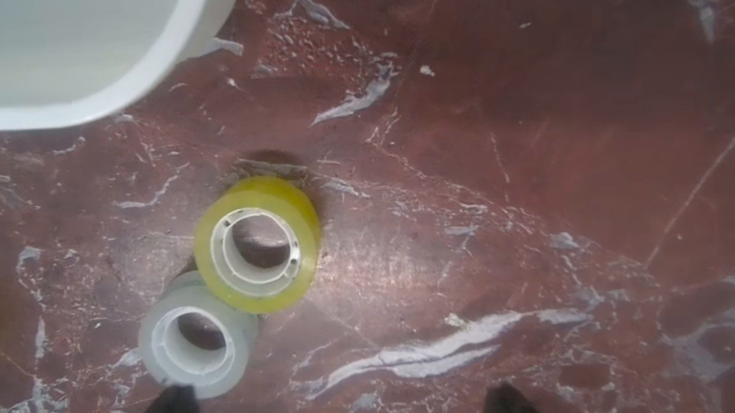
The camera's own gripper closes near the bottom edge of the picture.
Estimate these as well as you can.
fingers to the yellow roll at pixel (257, 245) how far
About 9.8 centimeters straight-line.
Is the greyish roll at pixel (196, 343) less than 30 centimeters from where the fingers end?
Yes.
